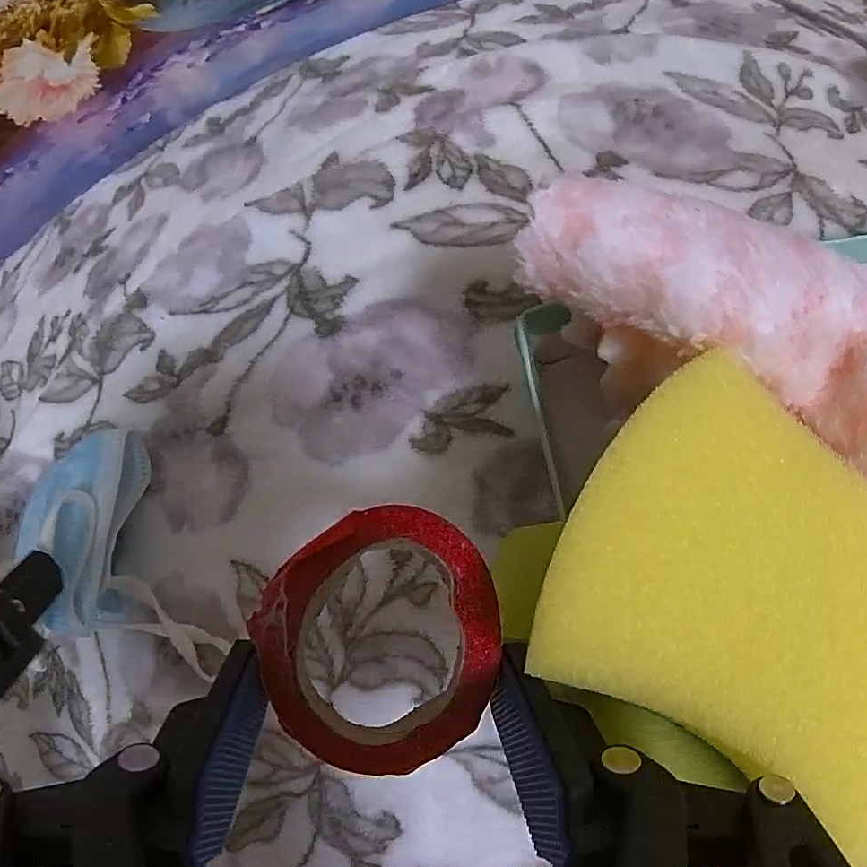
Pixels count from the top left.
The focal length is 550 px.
After turning the picture upside down, would the red tape roll end up nearer the bottom edge than the yellow sponge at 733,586?
Answer:
No
Would nudging the camera rightward bring the yellow sponge closer to the middle of the view?
Answer:
Yes
If a grasp were aimed at the exact centre of this view, on which side of the yellow sponge would the gripper close, left or right?
Answer:
Left
If the image is split into two equal columns numbered 0 and 1 from the left, which holds the pink fluffy cloth at 674,279, column 1 or column 0?
Answer:
Column 1
